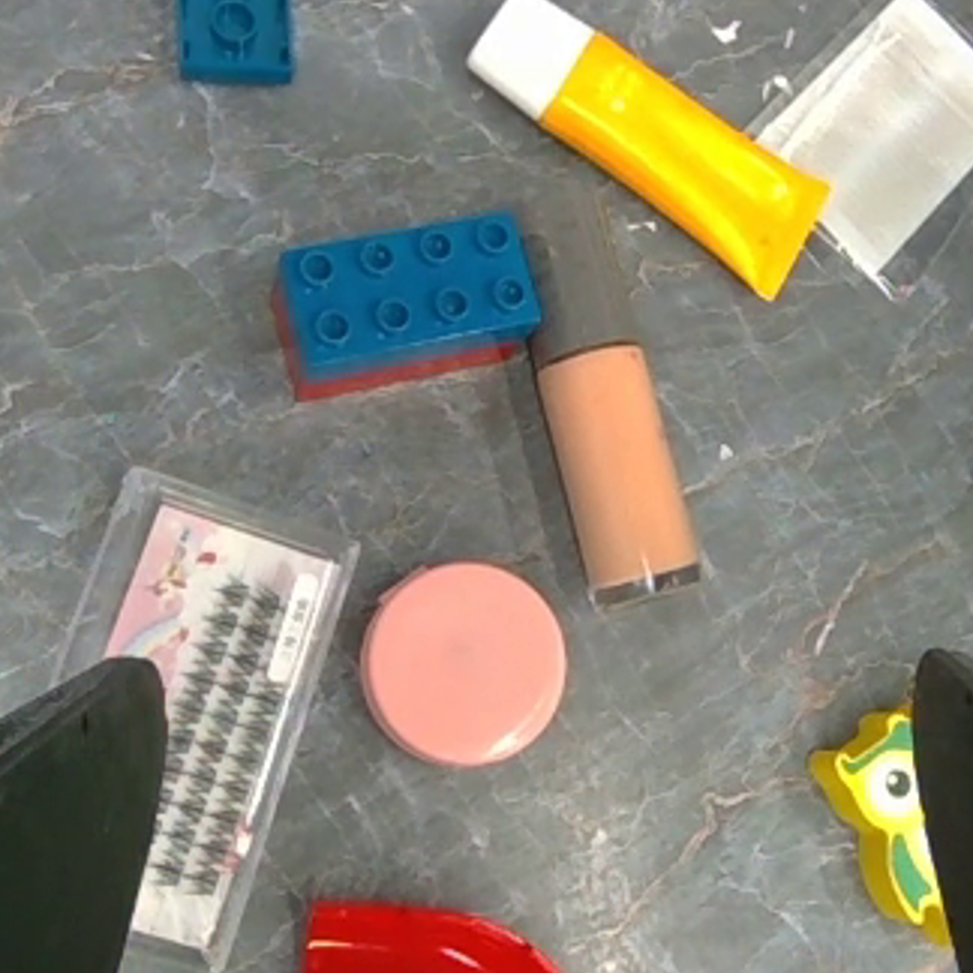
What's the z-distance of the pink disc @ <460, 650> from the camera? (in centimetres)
34.9 cm
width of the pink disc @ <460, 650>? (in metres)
0.055 m
